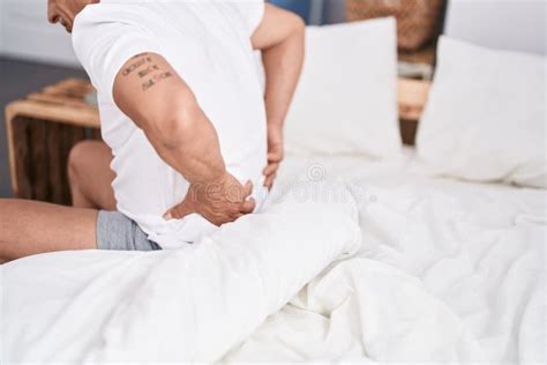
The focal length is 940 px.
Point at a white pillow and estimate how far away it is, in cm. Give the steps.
Location: (347, 91)
Edge pixels: (331, 154), (365, 21)
Apparent span = sqrt((365 - 331)^2 + (154 - 21)^2) = 137 px
Physical span: about 45.0 cm
Depth = focal length * physical span / apparent span = 940 * 45.0 / 137 = 308.8 cm
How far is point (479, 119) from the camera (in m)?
2.932
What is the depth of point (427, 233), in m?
2.352
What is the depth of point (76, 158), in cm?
268.6
